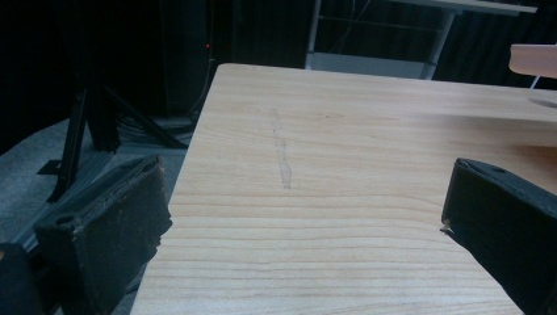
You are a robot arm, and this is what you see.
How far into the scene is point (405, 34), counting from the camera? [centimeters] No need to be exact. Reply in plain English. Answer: Somewhere near 156 centimetres.
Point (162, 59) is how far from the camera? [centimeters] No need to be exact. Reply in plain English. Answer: 144 centimetres.
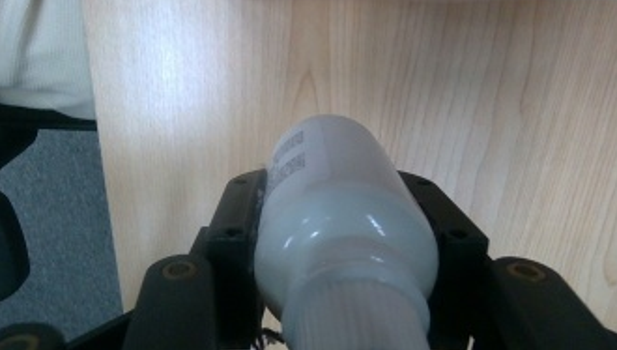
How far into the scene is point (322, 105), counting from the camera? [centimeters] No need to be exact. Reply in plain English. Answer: Somewhere near 24 centimetres.
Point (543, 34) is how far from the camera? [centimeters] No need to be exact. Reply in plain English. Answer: 24 centimetres.
